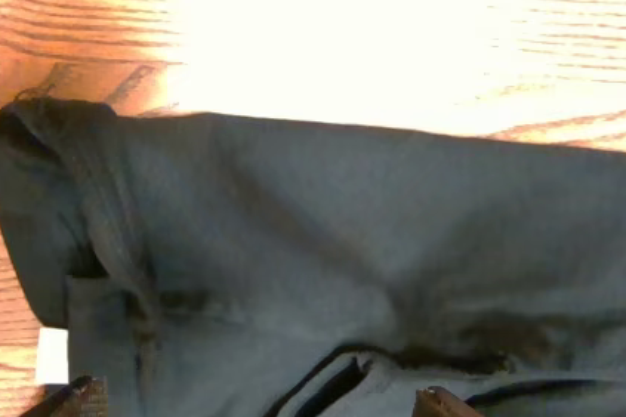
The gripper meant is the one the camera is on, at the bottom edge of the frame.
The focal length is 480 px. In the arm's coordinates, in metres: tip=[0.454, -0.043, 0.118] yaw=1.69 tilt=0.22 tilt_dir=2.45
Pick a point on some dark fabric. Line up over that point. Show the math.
Dark fabric: at (286, 269)
Spot straight below the gripper: (218, 235)
Gap right in the picture ≈ 0.029 m
Gap up in the picture ≈ -0.017 m
Picture right, in the arm's axes = (cos(yaw), sin(yaw)) = (cos(1.69), sin(1.69)) = (-0.119, 0.993)
Picture up, in the arm's axes = (-sin(yaw), cos(yaw)) = (-0.993, -0.119)
Move = gap right × picture right + gap up × picture up = 0.029 × (-0.119, 0.993) + (-0.017) × (-0.993, -0.119) = (0.013, 0.031) m
Target = tip + move = (0.454, -0.043) + (0.013, 0.031) = (0.467, -0.012) m
Distance to move = √(0.013² + 0.031²) = 0.034 m
Already lined up (within 0.02 m)? 0.034 ≥ 0.02, so no
